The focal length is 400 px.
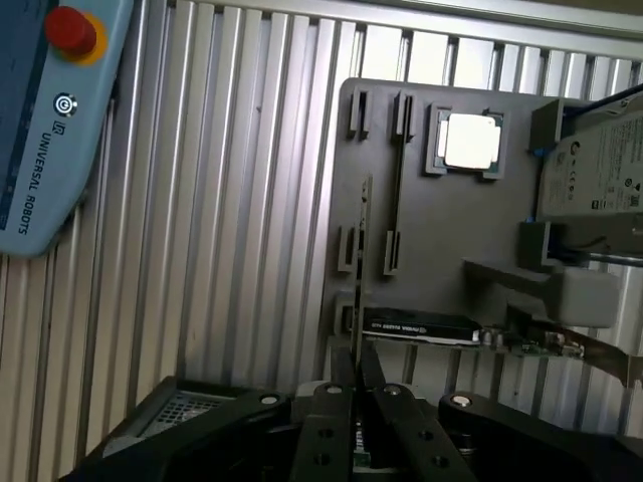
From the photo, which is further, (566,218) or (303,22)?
(303,22)

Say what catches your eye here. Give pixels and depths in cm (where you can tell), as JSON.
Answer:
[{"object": "hard drive", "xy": [603, 162], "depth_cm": 25.7}, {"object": "ram", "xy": [361, 272]}, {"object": "upright green expansion card", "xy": [422, 327], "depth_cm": 26.4}, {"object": "teach pendant", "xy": [50, 132], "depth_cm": 29.1}, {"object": "grey holder tray", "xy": [452, 231], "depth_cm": 33.2}, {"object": "silver processor chip", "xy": [471, 141], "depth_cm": 31.5}]

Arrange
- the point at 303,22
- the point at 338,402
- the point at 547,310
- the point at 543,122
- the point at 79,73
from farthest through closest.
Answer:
the point at 303,22
the point at 543,122
the point at 79,73
the point at 547,310
the point at 338,402

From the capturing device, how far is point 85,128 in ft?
0.95

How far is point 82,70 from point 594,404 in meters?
0.51

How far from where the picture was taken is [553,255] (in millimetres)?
302

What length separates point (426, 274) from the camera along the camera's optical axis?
0.33 meters

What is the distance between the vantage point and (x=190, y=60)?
1.087 ft

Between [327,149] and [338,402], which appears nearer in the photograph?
[338,402]

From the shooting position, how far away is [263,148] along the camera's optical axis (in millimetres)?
334

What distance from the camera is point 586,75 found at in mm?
342

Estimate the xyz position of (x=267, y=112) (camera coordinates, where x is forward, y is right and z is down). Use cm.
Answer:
(33.3, -4.5, -11.2)

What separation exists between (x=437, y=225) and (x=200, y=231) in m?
0.20

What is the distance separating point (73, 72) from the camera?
28.7 centimetres

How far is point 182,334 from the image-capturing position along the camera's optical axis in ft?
1.11

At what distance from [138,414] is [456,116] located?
32.4 centimetres

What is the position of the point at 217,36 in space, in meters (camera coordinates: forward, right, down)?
(0.333, -0.088, -0.178)

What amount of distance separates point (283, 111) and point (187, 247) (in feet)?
0.46
